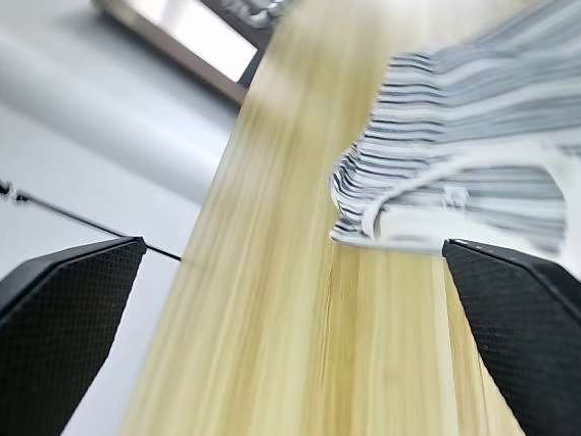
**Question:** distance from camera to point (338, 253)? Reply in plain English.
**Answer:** In this image, the depth of point (338, 253) is roughly 30.9 cm.

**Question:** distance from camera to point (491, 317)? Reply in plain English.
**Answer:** In this image, the depth of point (491, 317) is roughly 7.2 cm.

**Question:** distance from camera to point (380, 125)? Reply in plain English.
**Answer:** In this image, the depth of point (380, 125) is roughly 34.4 cm.

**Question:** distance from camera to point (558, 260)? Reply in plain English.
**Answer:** In this image, the depth of point (558, 260) is roughly 15.1 cm.

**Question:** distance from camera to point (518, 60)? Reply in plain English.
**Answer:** In this image, the depth of point (518, 60) is roughly 23.2 cm.

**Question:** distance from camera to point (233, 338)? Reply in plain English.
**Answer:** In this image, the depth of point (233, 338) is roughly 41.5 cm.

